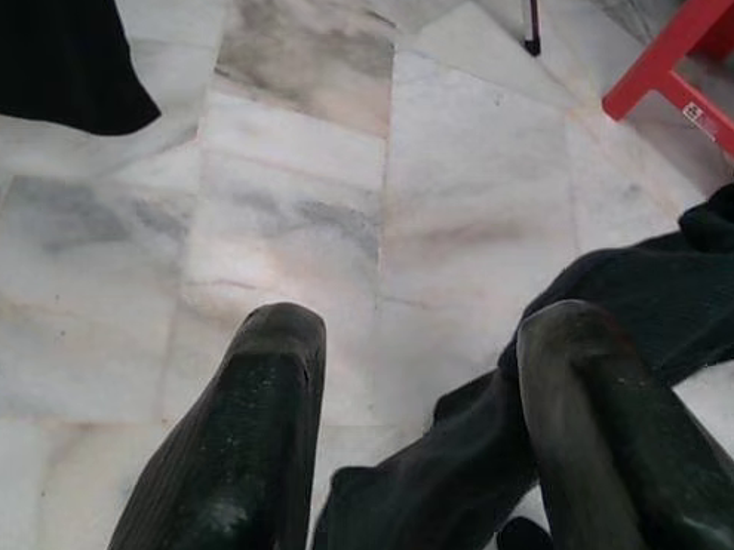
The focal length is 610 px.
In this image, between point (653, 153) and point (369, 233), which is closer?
point (369, 233)

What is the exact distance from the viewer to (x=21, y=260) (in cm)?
82.1

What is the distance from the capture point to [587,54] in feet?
3.972

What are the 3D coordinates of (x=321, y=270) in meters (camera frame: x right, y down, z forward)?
(-0.067, -0.006, 0.871)

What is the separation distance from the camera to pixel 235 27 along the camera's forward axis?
107.5 centimetres

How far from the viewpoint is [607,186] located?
1.049 m

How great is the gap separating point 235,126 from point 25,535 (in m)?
0.634

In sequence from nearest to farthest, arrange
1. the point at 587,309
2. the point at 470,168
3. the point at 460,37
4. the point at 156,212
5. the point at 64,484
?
1. the point at 587,309
2. the point at 64,484
3. the point at 156,212
4. the point at 470,168
5. the point at 460,37

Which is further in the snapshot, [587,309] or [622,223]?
[622,223]

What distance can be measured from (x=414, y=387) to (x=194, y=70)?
639mm

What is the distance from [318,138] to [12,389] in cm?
56.5

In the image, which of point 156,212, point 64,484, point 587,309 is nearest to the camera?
point 587,309

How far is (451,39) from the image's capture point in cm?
115.7

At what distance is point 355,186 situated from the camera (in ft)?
3.126

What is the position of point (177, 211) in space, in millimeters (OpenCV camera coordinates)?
(-277, -93, 883)

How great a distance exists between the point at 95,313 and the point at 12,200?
0.227m

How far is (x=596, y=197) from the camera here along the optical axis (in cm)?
103.2

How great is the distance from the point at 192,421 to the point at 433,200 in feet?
3.015

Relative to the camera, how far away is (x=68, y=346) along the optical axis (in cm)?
76.7

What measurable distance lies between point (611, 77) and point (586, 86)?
68 millimetres

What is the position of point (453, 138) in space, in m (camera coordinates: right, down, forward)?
(0.148, -0.235, 1.037)

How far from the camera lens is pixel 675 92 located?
102.7 centimetres

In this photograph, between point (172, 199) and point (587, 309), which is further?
point (172, 199)
